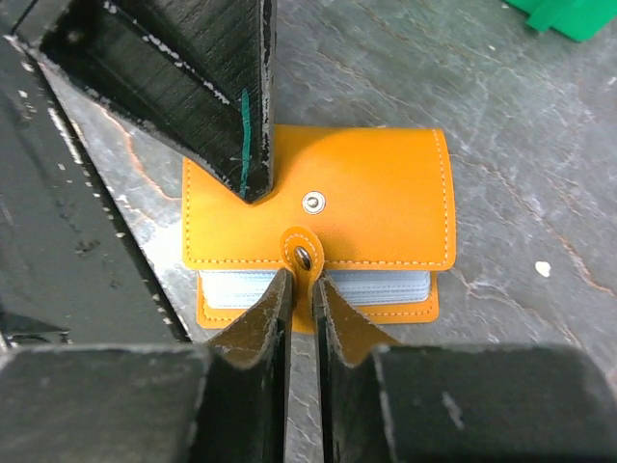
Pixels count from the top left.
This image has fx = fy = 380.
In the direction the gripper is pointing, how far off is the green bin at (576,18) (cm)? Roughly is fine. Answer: 11 cm
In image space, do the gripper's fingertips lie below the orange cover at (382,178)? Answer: yes
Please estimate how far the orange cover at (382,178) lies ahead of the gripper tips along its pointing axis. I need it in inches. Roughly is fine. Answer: 1 in
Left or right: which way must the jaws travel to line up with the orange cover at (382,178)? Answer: right
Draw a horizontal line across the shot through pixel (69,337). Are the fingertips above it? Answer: yes
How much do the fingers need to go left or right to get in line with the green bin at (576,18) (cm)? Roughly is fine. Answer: right: 13 cm
